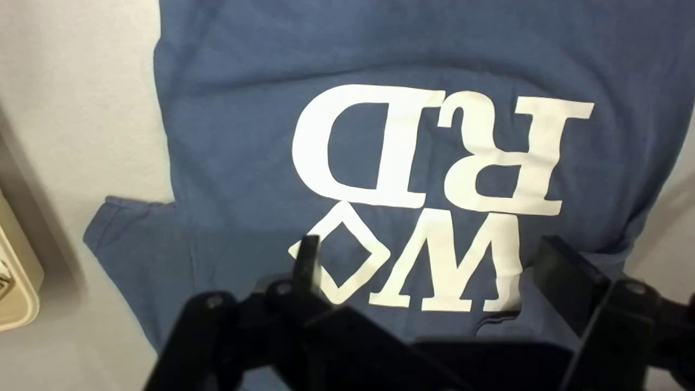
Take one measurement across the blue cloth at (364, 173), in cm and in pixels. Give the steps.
Real size ≈ 44.5 cm
Edges: (171, 173), (668, 173)
Apparent size = 668 − 171 = 497 px
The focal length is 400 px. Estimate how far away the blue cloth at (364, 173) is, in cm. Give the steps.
Distance from the camera = focal length × real size / apparent size = 400 × 44.5 / 497 = 35.8 cm
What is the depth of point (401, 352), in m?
0.084
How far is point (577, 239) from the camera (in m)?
0.375
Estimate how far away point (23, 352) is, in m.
0.420
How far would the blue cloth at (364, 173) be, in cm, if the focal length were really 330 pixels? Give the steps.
Distance from the camera = focal length × real size / apparent size = 330 × 44.5 / 497 = 29.5 cm
